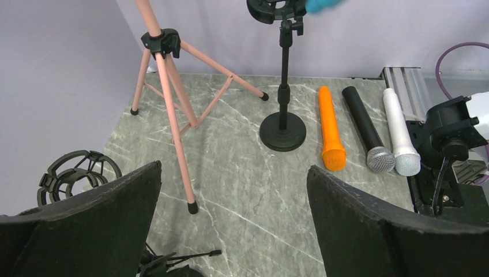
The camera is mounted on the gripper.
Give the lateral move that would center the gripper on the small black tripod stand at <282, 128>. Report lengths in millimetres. Right: 93 mm.
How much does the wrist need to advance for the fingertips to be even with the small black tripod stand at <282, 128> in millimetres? 306 mm.
